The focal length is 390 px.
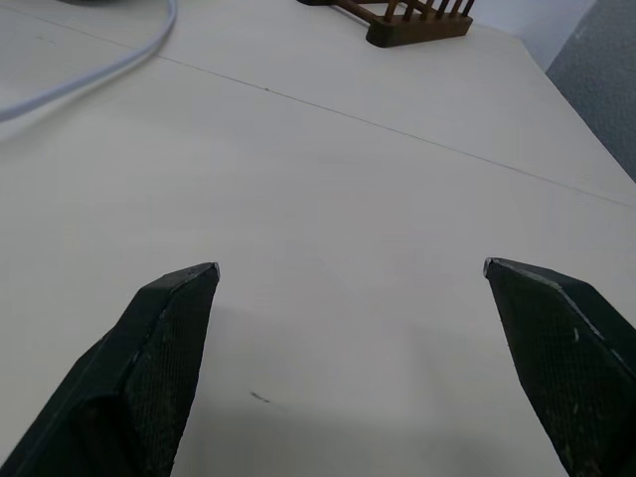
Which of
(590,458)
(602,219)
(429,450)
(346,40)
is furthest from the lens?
(346,40)

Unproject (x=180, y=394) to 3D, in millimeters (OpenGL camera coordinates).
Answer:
(-25, -30, -75)

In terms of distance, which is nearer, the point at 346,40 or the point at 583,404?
the point at 583,404

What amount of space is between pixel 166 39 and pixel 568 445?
12.21 inches

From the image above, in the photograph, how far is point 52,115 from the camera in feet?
0.615

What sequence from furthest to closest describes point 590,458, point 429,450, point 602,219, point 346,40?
point 346,40
point 602,219
point 429,450
point 590,458

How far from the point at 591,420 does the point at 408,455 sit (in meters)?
0.060

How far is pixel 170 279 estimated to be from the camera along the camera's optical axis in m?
0.082

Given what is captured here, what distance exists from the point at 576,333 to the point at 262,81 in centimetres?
24.3

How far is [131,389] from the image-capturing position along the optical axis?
0.059 meters

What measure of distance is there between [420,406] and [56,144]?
0.184 metres

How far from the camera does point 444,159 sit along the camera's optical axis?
24.6cm

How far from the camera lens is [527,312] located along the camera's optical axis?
0.082 m

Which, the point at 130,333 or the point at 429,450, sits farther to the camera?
the point at 429,450

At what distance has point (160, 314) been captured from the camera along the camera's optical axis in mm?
68

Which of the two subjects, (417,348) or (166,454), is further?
(417,348)

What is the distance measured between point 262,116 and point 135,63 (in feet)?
0.293

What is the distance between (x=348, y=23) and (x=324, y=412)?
39.4 cm

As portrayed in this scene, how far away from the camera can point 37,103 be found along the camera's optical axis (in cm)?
18.8

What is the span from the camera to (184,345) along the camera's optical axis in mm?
77

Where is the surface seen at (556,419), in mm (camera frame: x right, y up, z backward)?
(45, -34, -72)

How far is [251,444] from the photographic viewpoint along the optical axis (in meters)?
0.101

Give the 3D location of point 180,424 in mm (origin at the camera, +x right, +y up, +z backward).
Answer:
(-25, -36, -75)
